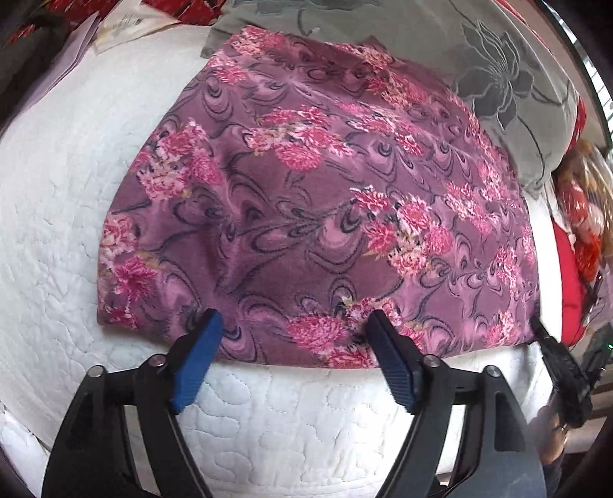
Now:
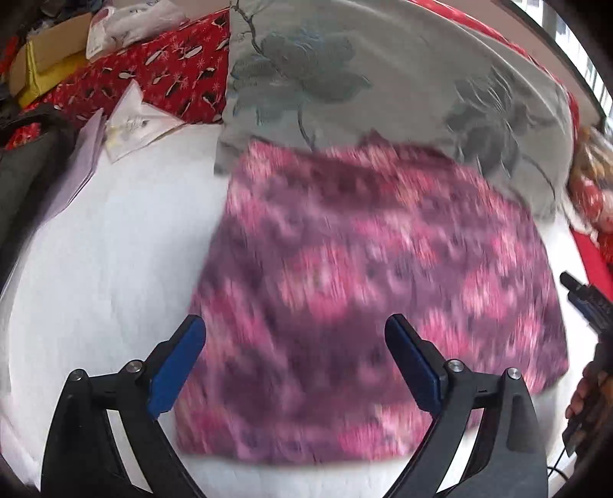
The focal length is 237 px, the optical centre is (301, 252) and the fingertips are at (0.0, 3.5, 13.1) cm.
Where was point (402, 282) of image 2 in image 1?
[382, 155]
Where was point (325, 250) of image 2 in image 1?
[303, 110]
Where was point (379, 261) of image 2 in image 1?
[360, 133]
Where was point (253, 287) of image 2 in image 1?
[218, 132]
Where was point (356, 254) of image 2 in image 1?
[335, 121]
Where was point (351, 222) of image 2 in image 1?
[334, 99]
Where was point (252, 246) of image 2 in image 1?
[226, 96]
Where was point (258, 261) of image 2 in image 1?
[229, 109]
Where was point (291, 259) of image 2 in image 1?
[264, 116]
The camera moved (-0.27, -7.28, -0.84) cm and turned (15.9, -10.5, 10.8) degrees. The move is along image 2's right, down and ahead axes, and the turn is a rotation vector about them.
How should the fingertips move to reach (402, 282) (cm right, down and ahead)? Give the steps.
In image 1: (382, 155)
Lens distortion: too large to triangulate
Estimated depth ≈ 19.4 cm
Right of the camera ≈ 8.9 cm
Down from the camera ≈ 2.6 cm
Offset = (right, down, depth) − fingertips = (8.9, 2.6, 19.4) − (0.0, 3.5, 13.1) = (8.9, -0.9, 6.3) cm
If I closed now, would that point be between the fingertips? no
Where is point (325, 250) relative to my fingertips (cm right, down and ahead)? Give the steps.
In image 1: (303, 110)
Lens distortion: too large to triangulate
Estimated depth ≈ 19.4 cm
Right of the camera = (x − centre x) × depth ÷ focal length = (325 − 301) × 19.4 ÷ 237 = 2.0 cm
Down from the camera = (y − centre y) × depth ÷ focal length = (250 − 252) × 19.4 ÷ 237 = -0.2 cm
Offset = (right, down, depth) − fingertips = (2.0, -0.2, 19.4) − (0.0, 3.5, 13.1) = (2.0, -3.7, 6.3) cm
If I closed now, would that point be between the fingertips? no
